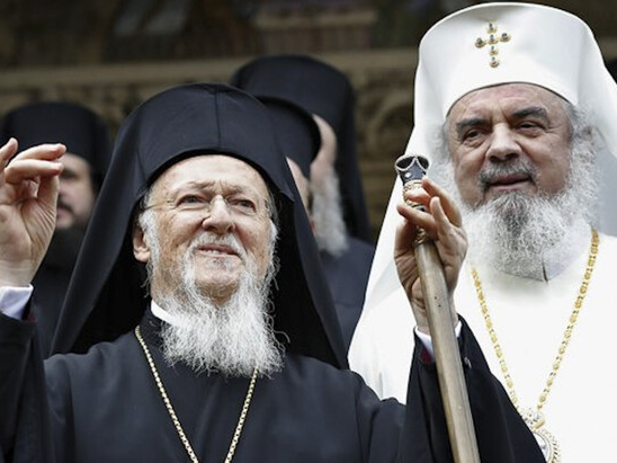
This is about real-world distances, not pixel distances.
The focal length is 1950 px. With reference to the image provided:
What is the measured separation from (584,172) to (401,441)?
64.7 inches

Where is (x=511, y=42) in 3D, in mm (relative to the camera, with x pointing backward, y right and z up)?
(-6366, 662, 616)

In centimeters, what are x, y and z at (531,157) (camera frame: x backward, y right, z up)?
(-612, 70, 23)

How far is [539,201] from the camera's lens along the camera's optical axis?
6.13 m

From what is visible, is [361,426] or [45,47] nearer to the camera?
[361,426]

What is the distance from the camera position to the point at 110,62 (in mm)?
11701

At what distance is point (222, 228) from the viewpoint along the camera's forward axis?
5424 millimetres

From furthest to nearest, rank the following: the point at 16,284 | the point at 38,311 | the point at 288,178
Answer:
the point at 38,311
the point at 288,178
the point at 16,284

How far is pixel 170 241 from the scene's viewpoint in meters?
5.50

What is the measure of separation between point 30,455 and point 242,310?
0.96 m

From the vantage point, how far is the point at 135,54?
38.5ft

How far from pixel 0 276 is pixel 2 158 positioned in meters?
0.29

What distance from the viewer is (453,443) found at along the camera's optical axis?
15.4 ft

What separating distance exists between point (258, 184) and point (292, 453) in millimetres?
858

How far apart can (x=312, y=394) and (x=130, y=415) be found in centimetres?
51

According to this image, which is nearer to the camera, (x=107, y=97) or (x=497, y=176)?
(x=497, y=176)

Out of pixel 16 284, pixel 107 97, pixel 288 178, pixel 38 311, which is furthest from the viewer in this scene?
pixel 107 97

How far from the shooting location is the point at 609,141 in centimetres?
631

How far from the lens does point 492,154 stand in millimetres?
6056

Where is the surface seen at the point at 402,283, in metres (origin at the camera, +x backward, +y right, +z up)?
(-4.98, 0.24, -0.13)

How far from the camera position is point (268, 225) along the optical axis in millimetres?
5612

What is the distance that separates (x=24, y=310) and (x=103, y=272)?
0.86 m
